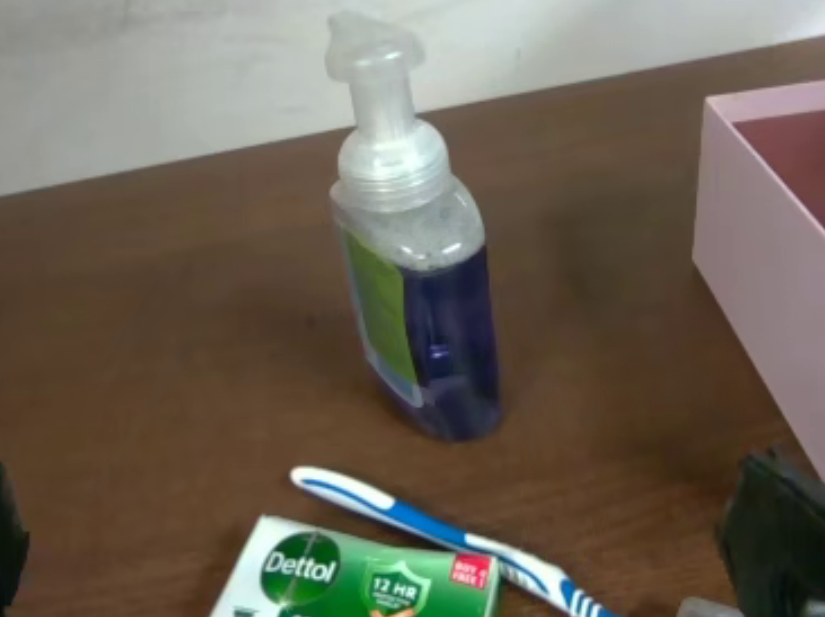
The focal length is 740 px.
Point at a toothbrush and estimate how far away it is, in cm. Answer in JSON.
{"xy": [327, 485], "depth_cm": 29.6}
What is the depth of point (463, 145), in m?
0.561
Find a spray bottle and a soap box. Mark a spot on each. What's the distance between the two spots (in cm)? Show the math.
Spray bottle: pixel (404, 206), depth ≈ 25.6 cm
Soap box: pixel (327, 586), depth ≈ 23.4 cm
Offset in the image plane ≈ 12.6 cm
Depth offset = 25.6 − 23.4 = 2.2 cm
Straight-line distance = √(offset in the image plane² + depth offset²) = √(12.6² + 2.2²) = 12.8 cm
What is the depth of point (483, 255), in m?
0.277
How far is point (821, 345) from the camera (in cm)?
25.0
